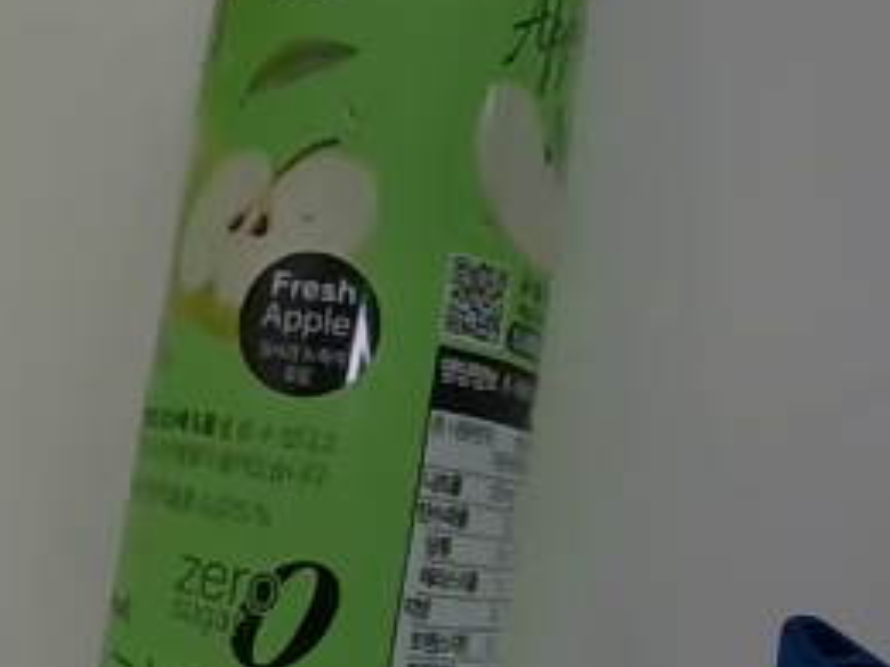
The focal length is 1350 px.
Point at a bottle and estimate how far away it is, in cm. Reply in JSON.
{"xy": [313, 572], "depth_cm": 19.0}
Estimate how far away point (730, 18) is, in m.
0.247
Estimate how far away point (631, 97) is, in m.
0.250
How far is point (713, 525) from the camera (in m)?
0.230
